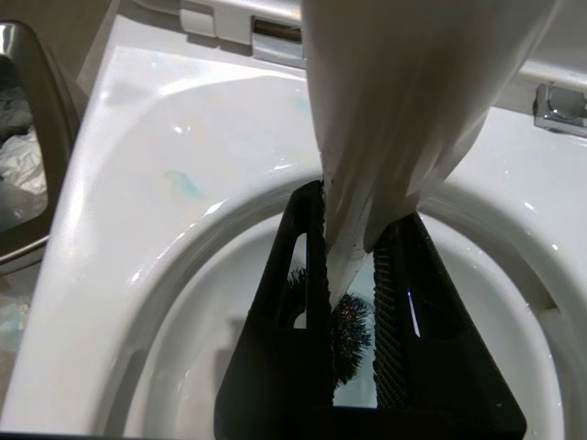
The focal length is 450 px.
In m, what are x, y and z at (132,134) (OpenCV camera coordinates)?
(-0.091, -0.048, 0.253)

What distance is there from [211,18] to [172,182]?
9.2 centimetres

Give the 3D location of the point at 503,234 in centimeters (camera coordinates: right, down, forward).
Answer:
(13.3, 0.9, 28.1)

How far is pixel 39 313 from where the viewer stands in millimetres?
233

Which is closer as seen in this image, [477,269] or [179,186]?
[179,186]

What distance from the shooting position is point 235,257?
1.027ft

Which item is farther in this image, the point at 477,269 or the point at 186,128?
the point at 477,269

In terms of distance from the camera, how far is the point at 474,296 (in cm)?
33.2

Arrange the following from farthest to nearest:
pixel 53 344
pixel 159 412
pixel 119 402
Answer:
pixel 159 412, pixel 119 402, pixel 53 344

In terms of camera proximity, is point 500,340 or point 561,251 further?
point 500,340

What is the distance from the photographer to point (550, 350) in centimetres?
30.2

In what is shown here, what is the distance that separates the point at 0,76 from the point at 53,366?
1.082ft

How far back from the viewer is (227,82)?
26.2 centimetres

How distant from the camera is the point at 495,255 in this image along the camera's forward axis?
12.36 inches

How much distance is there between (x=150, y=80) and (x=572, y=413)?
0.333 metres

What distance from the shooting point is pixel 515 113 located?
26.5 centimetres

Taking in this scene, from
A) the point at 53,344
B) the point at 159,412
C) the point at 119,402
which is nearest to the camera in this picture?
the point at 53,344

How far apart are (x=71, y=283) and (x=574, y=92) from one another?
0.296m

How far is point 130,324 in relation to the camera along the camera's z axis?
23.7cm

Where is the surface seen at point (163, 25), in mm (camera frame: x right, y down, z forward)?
(-77, -116, 267)

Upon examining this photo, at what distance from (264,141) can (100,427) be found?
0.580 feet

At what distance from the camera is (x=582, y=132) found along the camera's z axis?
0.257 m

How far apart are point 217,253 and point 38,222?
0.171 metres
